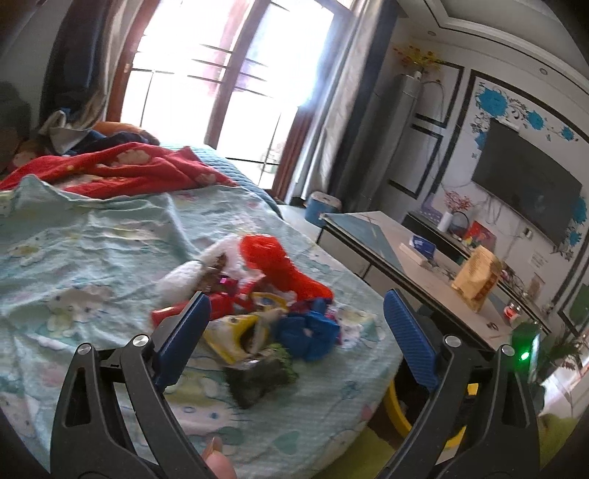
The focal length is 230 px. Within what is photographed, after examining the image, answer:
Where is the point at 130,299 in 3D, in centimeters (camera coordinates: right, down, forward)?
(-20.0, 7.8, 21.3)

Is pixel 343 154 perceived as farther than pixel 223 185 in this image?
Yes

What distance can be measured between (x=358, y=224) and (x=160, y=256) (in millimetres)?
1014

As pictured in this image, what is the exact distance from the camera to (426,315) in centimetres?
77.0

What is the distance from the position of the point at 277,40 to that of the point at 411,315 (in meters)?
2.119

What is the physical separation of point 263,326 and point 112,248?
10.14 inches

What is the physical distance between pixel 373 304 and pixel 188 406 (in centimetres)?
33.0

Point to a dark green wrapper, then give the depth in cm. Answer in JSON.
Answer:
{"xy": [260, 374], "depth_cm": 17.9}

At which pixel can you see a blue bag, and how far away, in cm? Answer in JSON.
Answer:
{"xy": [307, 334], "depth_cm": 24.5}

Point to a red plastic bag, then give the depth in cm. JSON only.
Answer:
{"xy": [274, 264], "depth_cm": 28.2}

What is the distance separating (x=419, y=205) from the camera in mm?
2258

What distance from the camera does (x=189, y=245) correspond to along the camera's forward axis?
328 mm

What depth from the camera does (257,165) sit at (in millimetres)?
2047

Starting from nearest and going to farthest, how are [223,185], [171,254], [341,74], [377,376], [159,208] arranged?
1. [377,376]
2. [171,254]
3. [159,208]
4. [223,185]
5. [341,74]

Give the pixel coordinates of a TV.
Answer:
(526, 188)

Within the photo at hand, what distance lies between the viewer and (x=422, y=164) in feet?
7.164

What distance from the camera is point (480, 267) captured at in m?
0.743

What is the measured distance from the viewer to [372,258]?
939 millimetres

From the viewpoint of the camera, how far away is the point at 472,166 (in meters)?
1.734

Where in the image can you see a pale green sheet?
[92,258]

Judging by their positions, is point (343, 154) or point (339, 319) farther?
point (343, 154)

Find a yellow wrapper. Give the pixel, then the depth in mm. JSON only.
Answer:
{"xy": [230, 337], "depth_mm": 209}

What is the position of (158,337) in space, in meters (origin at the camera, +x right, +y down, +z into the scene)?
(-0.052, 0.039, 0.069)
